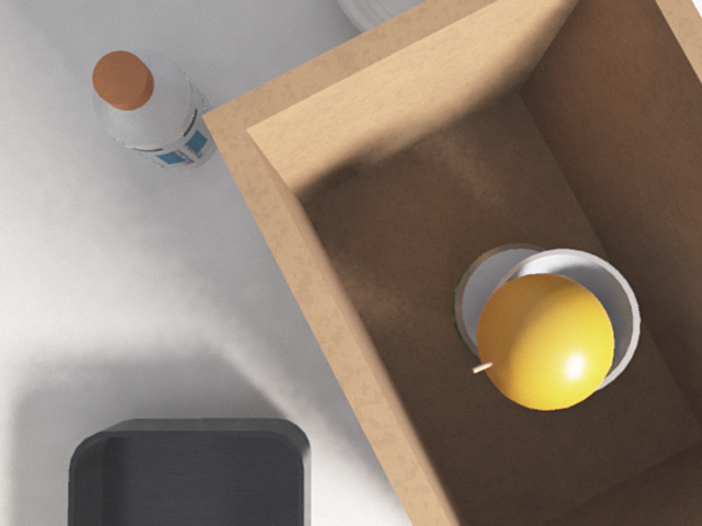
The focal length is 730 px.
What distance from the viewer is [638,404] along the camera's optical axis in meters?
0.496

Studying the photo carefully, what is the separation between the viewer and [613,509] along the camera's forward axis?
18.11 inches

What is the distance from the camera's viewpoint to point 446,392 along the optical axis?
502 mm

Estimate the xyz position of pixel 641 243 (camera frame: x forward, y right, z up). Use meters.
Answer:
(0.434, 0.175, 0.012)

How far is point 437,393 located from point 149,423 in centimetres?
19.5

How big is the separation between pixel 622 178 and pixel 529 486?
22.1cm

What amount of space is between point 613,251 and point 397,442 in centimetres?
26.7

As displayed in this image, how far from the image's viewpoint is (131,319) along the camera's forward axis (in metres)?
0.516

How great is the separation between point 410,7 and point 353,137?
16.9 centimetres

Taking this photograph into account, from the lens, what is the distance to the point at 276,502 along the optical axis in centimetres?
50.1

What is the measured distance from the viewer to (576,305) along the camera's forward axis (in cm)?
33.5

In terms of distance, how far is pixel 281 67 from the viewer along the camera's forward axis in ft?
1.715

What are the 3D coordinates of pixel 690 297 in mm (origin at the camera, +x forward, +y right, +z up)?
(404, 192, -19)

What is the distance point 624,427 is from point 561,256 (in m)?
0.170

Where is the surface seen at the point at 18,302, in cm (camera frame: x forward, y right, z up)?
(51.9, -23.4, -2.8)

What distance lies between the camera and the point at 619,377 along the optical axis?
0.498 meters

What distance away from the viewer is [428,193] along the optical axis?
0.510m

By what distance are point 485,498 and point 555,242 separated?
0.183 meters
